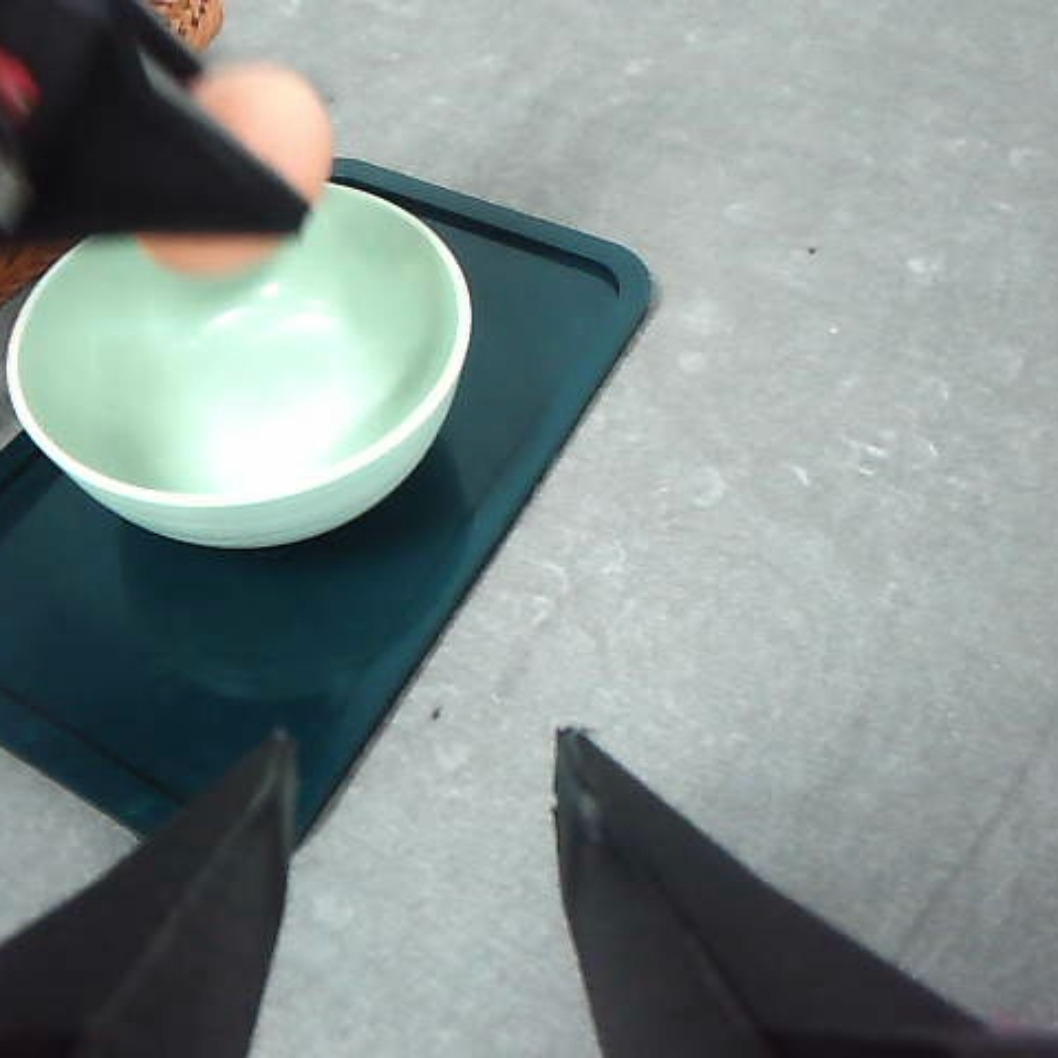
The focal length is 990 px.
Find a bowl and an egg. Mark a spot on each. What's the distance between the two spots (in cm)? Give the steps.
Bowl: pixel (250, 375), depth ≈ 33.8 cm
Egg: pixel (276, 120), depth ≈ 24.3 cm
Difference in the image plane ≈ 5.3 cm
Depth difference = 33.8 − 24.3 = 9.5 cm
Distance = √(difference in the image plane² + depth difference²) = √(5.3² + 9.5²) = 10.9 cm
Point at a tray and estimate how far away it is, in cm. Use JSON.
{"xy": [446, 576], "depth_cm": 30.5}
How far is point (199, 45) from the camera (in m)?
0.382
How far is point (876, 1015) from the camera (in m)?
0.068
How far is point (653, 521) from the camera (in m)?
0.320
